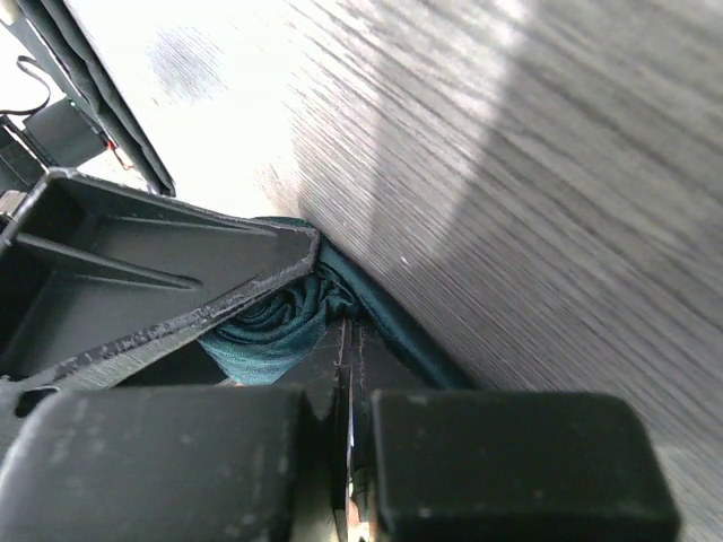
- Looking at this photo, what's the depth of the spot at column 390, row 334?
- about 11.8 cm
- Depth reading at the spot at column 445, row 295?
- about 9.6 cm
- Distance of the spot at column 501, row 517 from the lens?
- about 2.9 cm
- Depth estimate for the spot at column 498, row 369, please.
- about 10.0 cm
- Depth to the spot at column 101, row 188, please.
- about 13.3 cm
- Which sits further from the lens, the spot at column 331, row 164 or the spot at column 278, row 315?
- the spot at column 278, row 315
